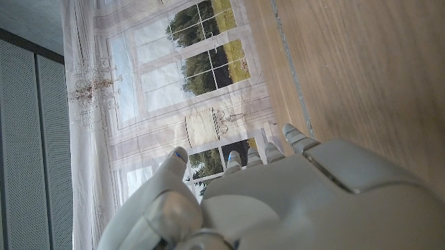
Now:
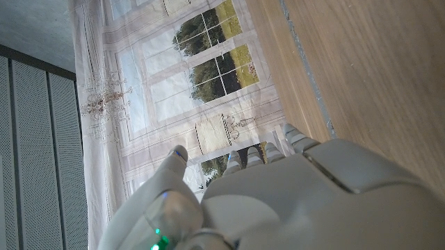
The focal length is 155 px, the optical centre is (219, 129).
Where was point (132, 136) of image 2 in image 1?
[121, 125]
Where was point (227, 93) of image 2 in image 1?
[218, 87]
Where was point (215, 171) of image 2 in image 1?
[203, 164]
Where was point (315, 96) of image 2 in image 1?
[297, 95]
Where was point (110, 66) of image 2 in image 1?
[100, 52]
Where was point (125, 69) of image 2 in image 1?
[116, 56]
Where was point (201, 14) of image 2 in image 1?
[196, 5]
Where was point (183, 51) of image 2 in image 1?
[176, 41]
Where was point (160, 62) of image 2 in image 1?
[153, 52]
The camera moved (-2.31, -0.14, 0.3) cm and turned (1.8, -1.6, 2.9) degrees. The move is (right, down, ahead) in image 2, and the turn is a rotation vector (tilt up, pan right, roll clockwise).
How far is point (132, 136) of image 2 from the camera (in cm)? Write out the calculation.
Match in image 1: (121, 125)
Lens distortion: small
Without the rotation = (121, 125) rotated by (-1.8, 1.6, -2.9) degrees = (127, 135)
Parallax in x = 127 - 132 = -5 px, too small to triangulate
Depth by eye: about 63.3 cm
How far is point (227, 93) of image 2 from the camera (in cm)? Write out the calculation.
Match in image 1: (218, 87)
Lens distortion: small
Without the rotation = (218, 87) rotated by (-1.8, 1.6, -2.9) degrees = (220, 92)
Parallax in x = 220 - 227 = -7 px, too small to triangulate
Depth by eye: about 56.8 cm
